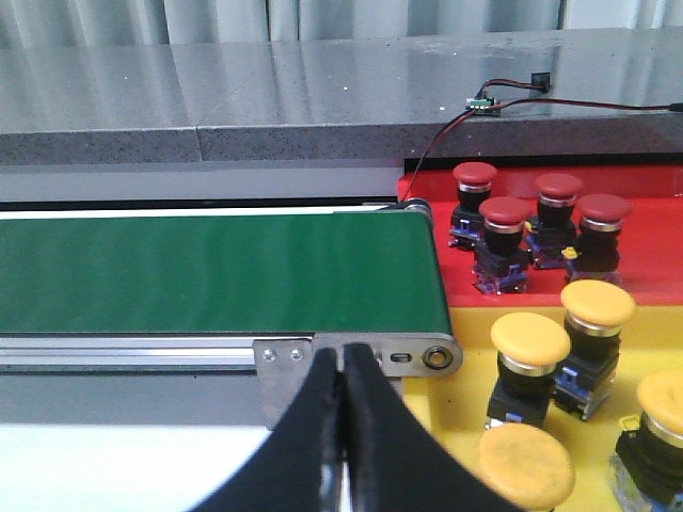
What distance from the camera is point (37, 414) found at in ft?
1.123

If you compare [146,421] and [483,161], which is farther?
[483,161]

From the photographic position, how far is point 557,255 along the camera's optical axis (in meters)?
0.448

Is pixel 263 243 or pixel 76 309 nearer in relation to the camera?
pixel 76 309

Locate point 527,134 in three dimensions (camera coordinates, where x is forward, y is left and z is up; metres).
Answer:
(0.535, -0.192, 0.110)

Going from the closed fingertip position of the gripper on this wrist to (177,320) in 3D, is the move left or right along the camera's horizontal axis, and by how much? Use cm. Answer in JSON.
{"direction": "left", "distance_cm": 9.6}

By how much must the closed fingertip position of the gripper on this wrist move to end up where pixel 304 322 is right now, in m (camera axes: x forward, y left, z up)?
(0.182, 0.022, -0.013)

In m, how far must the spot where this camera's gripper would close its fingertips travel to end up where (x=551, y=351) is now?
0.175

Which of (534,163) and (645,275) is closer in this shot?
(645,275)

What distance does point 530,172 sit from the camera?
1.844 ft

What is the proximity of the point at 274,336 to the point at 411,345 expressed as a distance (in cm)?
7.5

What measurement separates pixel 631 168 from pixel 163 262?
1.564 feet

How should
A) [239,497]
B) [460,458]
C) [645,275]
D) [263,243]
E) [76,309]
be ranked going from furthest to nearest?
[645,275]
[263,243]
[76,309]
[460,458]
[239,497]

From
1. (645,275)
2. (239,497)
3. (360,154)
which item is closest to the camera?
(239,497)

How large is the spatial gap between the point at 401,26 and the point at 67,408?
0.980 metres

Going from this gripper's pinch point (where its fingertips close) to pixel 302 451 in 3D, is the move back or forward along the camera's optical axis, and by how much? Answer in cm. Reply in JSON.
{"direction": "back", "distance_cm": 4.3}

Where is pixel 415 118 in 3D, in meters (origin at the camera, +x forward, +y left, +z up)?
(0.551, -0.081, 0.131)

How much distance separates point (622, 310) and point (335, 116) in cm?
37.1

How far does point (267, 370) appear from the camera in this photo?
0.298m

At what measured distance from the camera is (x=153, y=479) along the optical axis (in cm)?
29.7

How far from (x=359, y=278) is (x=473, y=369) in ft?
0.334

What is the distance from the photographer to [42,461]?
310 millimetres

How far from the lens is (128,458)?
1.016ft

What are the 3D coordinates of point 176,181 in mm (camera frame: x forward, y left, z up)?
(605, 185, 71)

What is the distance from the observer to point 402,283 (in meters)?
0.329

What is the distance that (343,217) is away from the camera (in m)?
0.413

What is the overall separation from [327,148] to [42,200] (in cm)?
35.3
